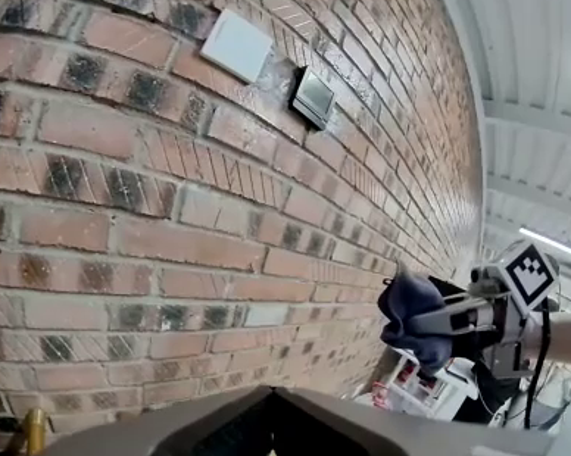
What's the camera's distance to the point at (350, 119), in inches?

18.4 inches

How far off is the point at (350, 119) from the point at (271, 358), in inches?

22.9 inches

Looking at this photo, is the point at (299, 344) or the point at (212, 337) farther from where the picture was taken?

the point at (299, 344)

